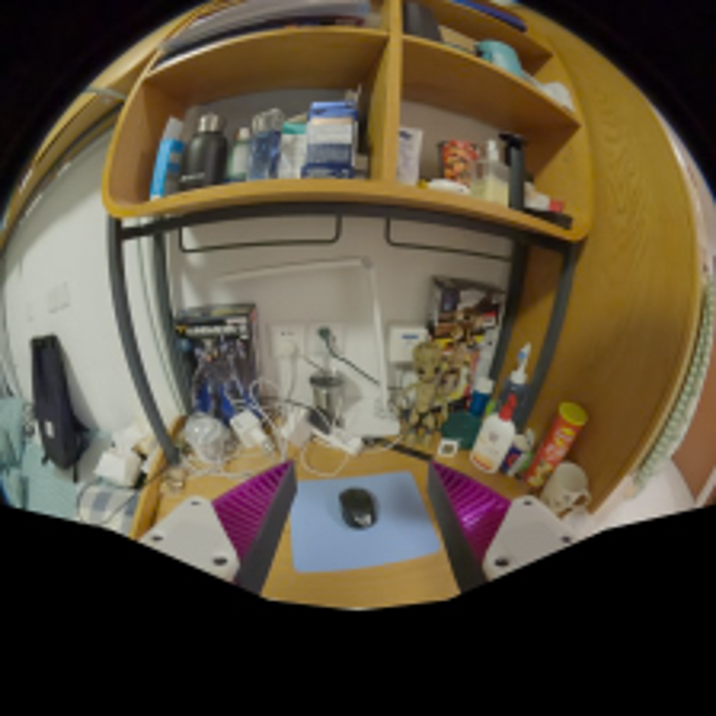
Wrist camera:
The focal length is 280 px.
[request] Roughly how much farther back than the surface at column 350, row 177 is the surface at column 551, row 308, in cm? Reply in plain English.
[reply] Measured from the camera, the surface at column 551, row 308 sits behind the surface at column 350, row 177 by 24.7 centimeters.
[request] Roughly how much farther back than the surface at column 193, row 506 is the surface at column 401, row 218, in cm? Reply in plain English.
[reply] Measured from the camera, the surface at column 401, row 218 sits behind the surface at column 193, row 506 by 36.7 centimeters.
[request] Roughly how much farther back than the surface at column 500, row 519 is the surface at column 212, row 468, in cm? Reply in plain English.
[reply] Measured from the camera, the surface at column 212, row 468 sits behind the surface at column 500, row 519 by 45.7 centimeters.
[request] What distance separates the surface at column 493, row 423 from the surface at column 193, row 506, in cm? Reply in plain English.
[reply] Measured in 3D, the distance from the surface at column 493, row 423 to the surface at column 193, row 506 is 56.6 centimeters.
[request] I'd like the distance from the camera to the surface at column 493, row 423. [cm] Reply in plain English.
[reply] The surface at column 493, row 423 sits 52.5 centimeters from the camera.
[request] Tell me the distance between the surface at column 212, row 468 and the surface at column 350, row 177. [cm] Reply in plain English.
[reply] The Euclidean distance from the surface at column 212, row 468 to the surface at column 350, row 177 measures 63.0 centimeters.
